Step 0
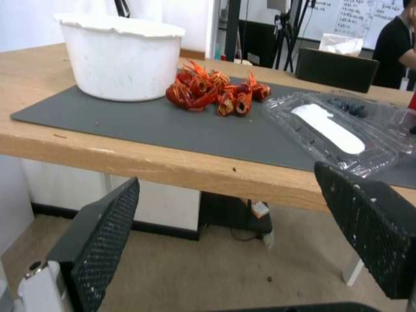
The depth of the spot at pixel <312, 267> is 114 cm.
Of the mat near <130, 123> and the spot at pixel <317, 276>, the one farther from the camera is the spot at pixel <317, 276>.
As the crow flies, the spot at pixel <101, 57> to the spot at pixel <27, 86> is 16 cm.
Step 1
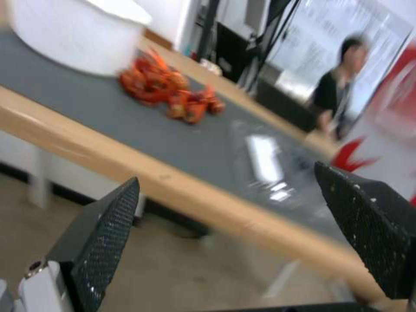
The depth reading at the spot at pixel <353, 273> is 30 cm.
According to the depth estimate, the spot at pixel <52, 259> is 7 cm from the camera.
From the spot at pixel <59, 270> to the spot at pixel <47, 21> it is 34 cm.
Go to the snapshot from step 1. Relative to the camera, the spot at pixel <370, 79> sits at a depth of 265 cm.
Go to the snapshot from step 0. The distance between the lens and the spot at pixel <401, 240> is 7 cm.
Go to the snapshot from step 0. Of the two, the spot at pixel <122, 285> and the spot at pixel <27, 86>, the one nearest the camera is the spot at pixel <27, 86>.
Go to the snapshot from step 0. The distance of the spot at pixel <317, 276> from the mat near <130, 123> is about 118 cm.
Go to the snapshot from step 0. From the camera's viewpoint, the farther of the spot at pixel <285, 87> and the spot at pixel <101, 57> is the spot at pixel <285, 87>.
